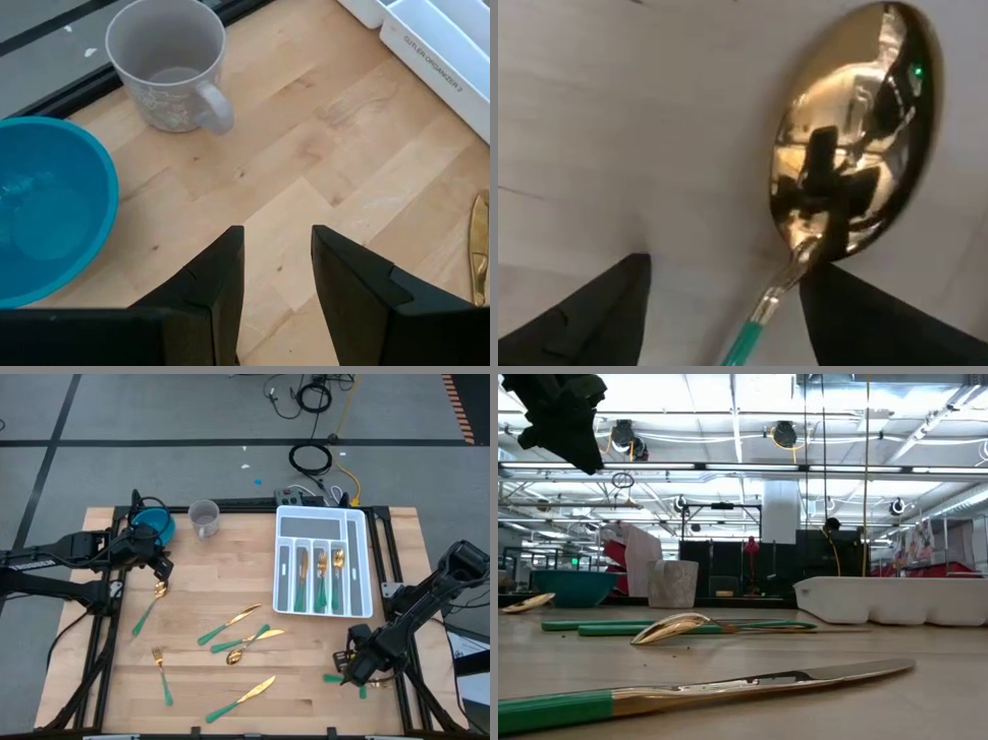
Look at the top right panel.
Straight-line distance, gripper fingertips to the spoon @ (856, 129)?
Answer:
0.05m
